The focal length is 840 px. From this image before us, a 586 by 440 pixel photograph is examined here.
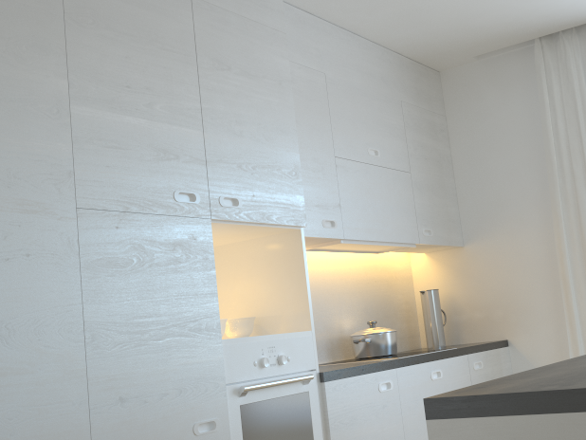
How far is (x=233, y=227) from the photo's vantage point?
3236 millimetres

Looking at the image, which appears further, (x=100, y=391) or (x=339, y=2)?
(x=339, y=2)

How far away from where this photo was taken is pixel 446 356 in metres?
4.34

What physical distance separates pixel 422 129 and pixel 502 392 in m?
3.65

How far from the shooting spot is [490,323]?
511 cm

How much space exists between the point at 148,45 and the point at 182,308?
0.91 metres

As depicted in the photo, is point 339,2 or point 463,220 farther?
point 463,220

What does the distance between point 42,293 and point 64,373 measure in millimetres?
233

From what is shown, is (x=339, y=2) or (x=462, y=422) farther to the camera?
(x=339, y=2)

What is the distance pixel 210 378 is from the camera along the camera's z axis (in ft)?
9.47

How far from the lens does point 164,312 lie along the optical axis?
2767 millimetres

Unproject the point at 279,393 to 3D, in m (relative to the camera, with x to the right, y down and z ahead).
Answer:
(-0.05, 0.65, 3.21)

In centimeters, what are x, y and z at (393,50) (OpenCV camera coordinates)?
(60, -100, 491)

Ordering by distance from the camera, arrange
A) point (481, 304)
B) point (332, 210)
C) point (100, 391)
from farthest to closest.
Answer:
point (481, 304) > point (332, 210) > point (100, 391)

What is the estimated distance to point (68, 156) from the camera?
2.55m

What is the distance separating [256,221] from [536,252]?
7.74ft

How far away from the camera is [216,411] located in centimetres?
289

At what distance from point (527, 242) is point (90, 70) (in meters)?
3.16

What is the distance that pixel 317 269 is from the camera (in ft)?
15.0

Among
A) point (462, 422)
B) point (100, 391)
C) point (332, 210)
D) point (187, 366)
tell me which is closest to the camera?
point (462, 422)

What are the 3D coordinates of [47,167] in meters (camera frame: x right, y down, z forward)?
(-0.71, -0.15, 2.49)

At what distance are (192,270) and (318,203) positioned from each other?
46.9 inches

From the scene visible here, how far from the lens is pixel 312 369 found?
3.41 m
